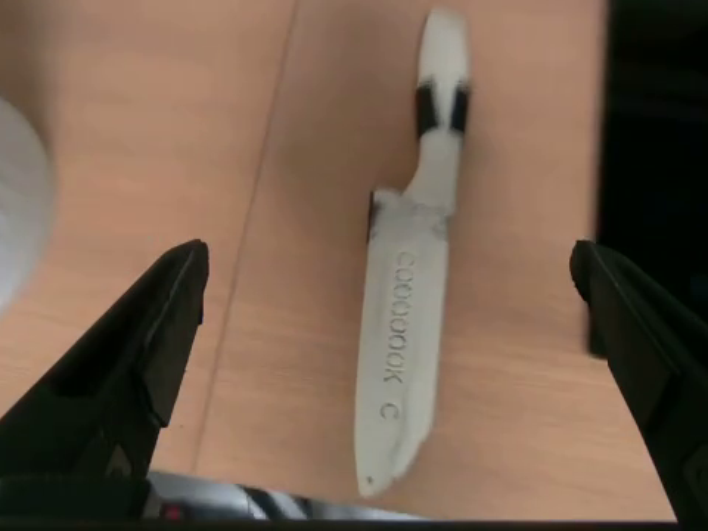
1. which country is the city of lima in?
lima is in peru.
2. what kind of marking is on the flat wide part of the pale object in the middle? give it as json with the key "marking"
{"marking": "engraved letters"}
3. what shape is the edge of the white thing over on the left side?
rounded, like part of a circle
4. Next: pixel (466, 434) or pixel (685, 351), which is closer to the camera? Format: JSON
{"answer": "pixel (685, 351)"}
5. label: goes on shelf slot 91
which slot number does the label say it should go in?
slot 91
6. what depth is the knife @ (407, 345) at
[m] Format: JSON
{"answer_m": 0.254}
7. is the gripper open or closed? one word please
open
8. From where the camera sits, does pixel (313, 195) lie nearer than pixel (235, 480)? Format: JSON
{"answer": false}
